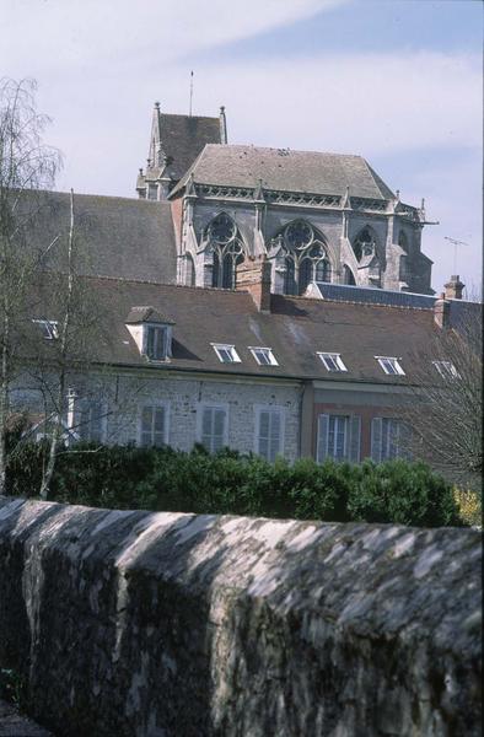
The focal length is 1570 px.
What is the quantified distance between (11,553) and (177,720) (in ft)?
10.1

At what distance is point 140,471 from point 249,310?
666 inches

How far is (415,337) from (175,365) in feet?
36.4

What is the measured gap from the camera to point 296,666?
4.66 m

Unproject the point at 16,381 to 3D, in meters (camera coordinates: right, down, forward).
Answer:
(-6.11, 0.35, 42.50)

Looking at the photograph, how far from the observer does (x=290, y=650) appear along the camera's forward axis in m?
4.69

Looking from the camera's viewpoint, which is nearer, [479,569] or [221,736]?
[479,569]

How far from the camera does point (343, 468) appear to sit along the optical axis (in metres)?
39.7

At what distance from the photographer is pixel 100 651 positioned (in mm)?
6570

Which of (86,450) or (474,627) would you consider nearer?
(474,627)

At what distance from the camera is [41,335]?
4119 centimetres

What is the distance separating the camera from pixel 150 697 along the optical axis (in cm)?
583

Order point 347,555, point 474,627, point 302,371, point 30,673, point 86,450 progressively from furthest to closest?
point 302,371 → point 86,450 → point 30,673 → point 347,555 → point 474,627

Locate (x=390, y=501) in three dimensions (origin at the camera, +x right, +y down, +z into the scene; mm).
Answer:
(3668, 3302, 38875)

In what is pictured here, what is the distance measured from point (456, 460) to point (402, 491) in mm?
5087

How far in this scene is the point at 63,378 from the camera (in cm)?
4072

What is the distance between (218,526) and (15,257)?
34.7 metres

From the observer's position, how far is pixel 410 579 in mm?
4168

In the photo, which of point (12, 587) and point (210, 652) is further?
point (12, 587)

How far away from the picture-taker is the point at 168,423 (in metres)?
48.8

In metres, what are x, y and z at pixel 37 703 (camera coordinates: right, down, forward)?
(-0.98, 1.60, 7.48)

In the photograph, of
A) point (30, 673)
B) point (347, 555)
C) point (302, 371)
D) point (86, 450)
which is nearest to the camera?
point (347, 555)

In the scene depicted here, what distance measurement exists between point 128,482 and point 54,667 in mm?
30913
